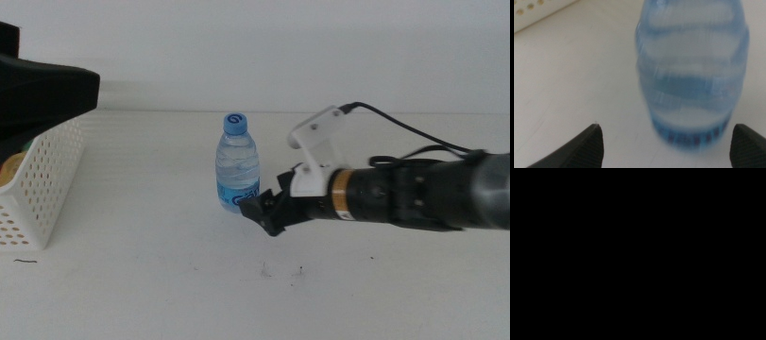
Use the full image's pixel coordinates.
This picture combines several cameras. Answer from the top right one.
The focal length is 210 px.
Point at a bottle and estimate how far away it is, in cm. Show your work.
Location: (693, 70)
Edge pixels: (638, 76), (744, 76)
Apparent span = 744 - 638 = 106 px
Real span ~ 11.3 cm
Depth = focal length * real span / apparent span = 210 * 11.3 / 106 = 22.4 cm
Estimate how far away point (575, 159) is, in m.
0.09
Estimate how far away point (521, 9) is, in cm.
29.0
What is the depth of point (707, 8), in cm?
30.2
